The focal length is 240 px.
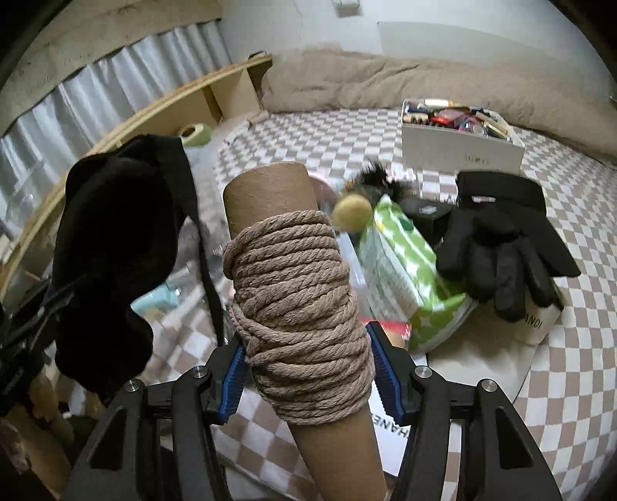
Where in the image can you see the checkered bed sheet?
[559,385]

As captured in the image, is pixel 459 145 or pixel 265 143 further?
pixel 265 143

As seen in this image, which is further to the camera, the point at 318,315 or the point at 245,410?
the point at 245,410

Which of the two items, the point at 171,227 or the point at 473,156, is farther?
the point at 473,156

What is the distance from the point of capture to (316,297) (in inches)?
3.11

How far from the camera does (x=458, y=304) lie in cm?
19.6

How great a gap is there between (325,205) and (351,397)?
1.096 ft

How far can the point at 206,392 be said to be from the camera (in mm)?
65

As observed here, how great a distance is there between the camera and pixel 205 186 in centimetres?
29.7

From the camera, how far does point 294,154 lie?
66.3cm

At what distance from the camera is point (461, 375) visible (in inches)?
8.10

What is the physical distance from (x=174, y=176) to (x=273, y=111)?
1.04 meters

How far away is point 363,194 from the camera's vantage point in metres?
0.31

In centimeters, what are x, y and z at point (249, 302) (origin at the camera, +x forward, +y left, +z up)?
(7.9, 2.0, -1.3)

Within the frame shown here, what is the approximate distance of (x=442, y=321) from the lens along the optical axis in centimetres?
21.1

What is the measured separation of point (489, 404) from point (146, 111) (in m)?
0.87

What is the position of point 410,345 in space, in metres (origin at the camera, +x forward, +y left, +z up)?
(0.250, -0.117, -0.093)

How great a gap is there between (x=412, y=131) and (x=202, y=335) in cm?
58.0
